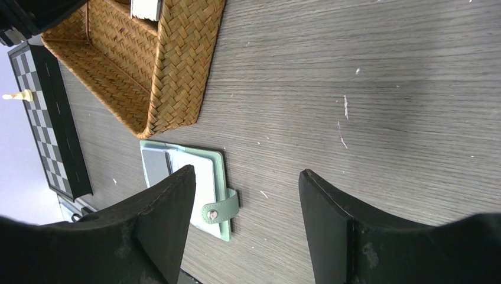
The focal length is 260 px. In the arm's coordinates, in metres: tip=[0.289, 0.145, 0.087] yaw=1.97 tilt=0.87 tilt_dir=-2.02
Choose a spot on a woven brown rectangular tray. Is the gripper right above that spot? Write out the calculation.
Woven brown rectangular tray: at (138, 60)
Going straight down, the gripper lands at: (306, 144)
Offset right in the image ≈ -0.225 m
Offset up in the image ≈ 0.070 m
Image right, in the arm's axes = (cos(yaw), sin(yaw)) = (cos(1.97), sin(1.97)) = (-0.389, 0.921)
Image up, in the arm's axes = (-sin(yaw), cos(yaw)) = (-0.921, -0.389)
Move = offset right × image right + offset up × image up = -0.225 × (-0.389, 0.921) + 0.070 × (-0.921, -0.389) = (0.023, -0.234) m
Goal = tip + move = (0.289, 0.145) + (0.023, -0.234) = (0.312, -0.089) m
Length of the move = √(0.023² + (-0.234)²) = 0.235 m
Lined up (within 0.02 m)? 0.235 ≥ 0.02, so no
